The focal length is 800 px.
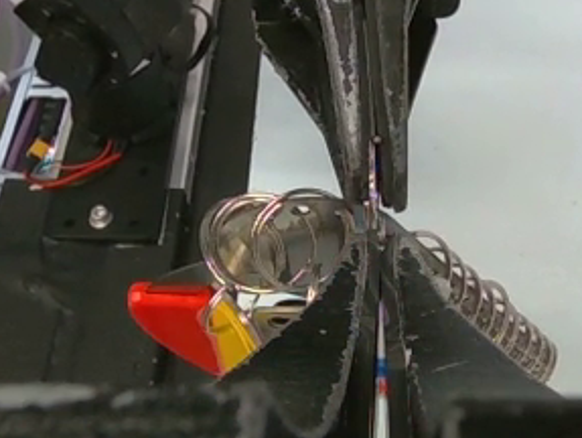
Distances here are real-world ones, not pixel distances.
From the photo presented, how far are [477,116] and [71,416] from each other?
1.779ft

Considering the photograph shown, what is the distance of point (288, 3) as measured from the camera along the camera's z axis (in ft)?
0.673

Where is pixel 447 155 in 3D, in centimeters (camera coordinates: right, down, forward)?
(10.8, -4.4, 53.6)

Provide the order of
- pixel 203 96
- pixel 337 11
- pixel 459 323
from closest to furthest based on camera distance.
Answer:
pixel 459 323 < pixel 337 11 < pixel 203 96

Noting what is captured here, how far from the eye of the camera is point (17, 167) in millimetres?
546

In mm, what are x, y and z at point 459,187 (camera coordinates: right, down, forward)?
(112, -21, 520)

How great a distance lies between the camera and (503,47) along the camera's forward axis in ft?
1.933

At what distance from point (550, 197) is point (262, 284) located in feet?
1.241

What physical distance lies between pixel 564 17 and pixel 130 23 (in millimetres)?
345

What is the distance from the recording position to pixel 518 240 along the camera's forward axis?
0.495 meters

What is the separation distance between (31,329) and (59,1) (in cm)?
18.7

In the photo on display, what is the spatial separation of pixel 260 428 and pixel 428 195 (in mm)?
490

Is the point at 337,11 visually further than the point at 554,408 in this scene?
Yes

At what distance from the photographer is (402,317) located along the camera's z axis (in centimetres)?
10.2

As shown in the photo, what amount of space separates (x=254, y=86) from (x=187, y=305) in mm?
396

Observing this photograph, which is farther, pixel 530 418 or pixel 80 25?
pixel 80 25

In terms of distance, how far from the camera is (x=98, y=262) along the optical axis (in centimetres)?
50.2

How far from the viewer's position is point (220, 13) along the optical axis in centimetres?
63.2

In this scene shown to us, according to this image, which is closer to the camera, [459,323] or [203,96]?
[459,323]

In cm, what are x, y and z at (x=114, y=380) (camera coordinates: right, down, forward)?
(-9.6, 8.8, 46.0)

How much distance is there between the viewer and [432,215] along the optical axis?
0.510 meters

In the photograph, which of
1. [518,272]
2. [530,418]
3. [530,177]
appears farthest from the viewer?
[530,177]

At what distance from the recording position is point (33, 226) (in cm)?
51.9
